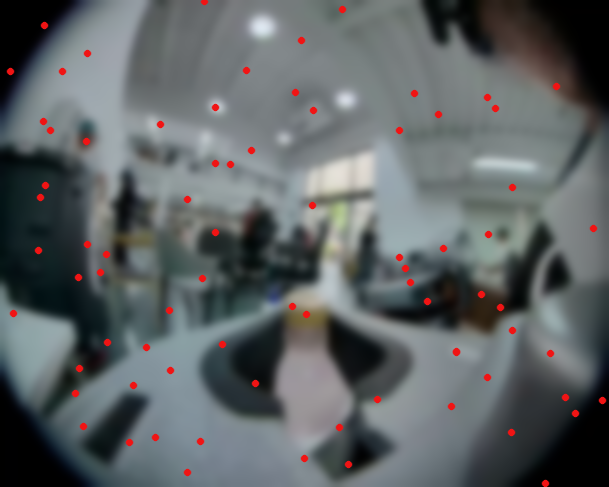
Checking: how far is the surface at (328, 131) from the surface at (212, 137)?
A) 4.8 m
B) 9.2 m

A) 4.8 m

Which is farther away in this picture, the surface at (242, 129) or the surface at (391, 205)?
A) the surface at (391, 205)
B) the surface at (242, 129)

B) the surface at (242, 129)

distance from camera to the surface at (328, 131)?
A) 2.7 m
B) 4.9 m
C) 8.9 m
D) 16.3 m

B) 4.9 m

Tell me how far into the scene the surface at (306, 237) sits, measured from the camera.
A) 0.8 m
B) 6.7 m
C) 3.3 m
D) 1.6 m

C) 3.3 m

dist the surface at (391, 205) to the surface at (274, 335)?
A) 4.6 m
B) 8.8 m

A) 4.6 m

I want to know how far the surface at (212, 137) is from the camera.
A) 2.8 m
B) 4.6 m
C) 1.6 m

B) 4.6 m

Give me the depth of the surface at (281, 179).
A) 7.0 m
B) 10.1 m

A) 7.0 m

